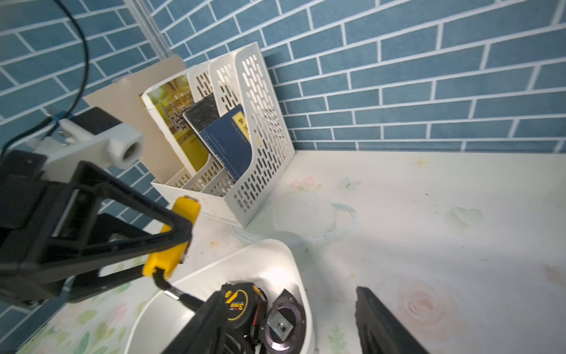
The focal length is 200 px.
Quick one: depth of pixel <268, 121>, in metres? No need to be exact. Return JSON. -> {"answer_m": 0.47}
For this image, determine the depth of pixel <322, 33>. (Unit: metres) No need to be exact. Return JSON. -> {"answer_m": 0.40}
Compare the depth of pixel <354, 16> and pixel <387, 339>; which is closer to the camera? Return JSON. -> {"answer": "pixel <387, 339>"}
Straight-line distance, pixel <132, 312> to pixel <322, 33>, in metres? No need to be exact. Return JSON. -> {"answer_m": 0.64}
